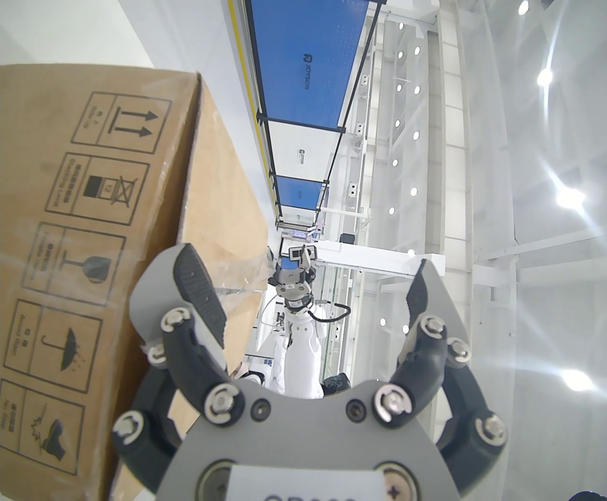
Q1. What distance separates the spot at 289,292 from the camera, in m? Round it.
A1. I'd estimate 0.48 metres.

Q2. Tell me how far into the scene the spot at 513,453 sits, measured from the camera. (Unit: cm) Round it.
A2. Around 338 centimetres.

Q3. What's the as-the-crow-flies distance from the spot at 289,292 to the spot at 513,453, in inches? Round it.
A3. It comes to 223 inches.

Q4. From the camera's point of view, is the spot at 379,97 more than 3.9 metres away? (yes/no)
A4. yes

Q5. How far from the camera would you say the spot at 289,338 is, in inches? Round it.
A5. I'd say 21 inches.

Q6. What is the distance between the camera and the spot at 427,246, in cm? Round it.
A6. Maybe 596 centimetres.

